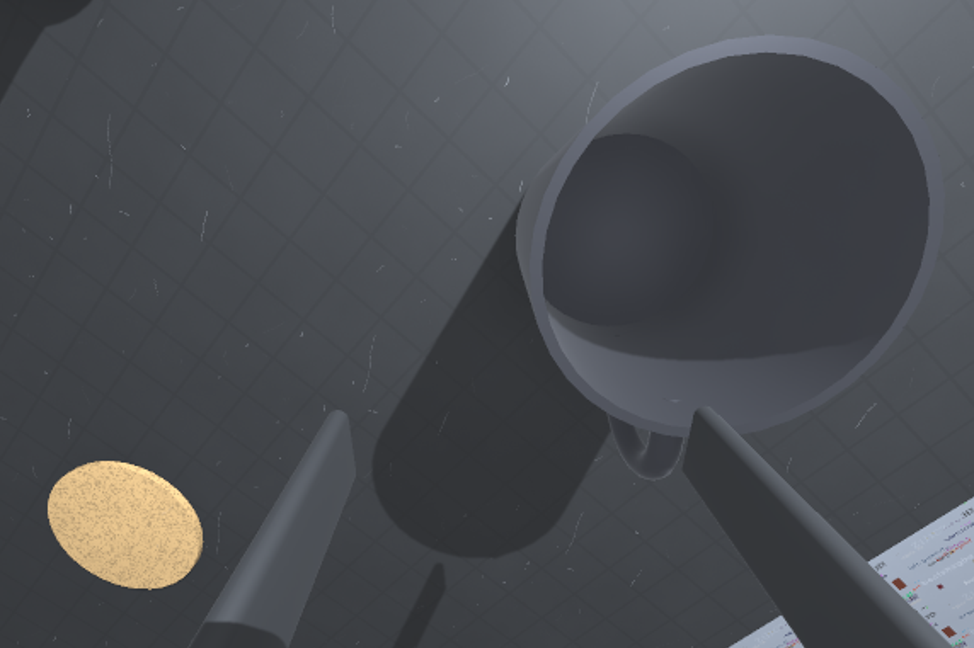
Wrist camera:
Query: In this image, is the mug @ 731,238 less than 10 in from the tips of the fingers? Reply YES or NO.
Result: YES.
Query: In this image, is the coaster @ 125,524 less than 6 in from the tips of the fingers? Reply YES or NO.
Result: NO.
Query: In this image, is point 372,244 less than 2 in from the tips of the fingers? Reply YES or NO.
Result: NO.
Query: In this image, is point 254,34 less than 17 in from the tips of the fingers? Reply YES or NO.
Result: YES.
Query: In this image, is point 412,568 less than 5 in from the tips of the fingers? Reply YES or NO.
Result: NO.
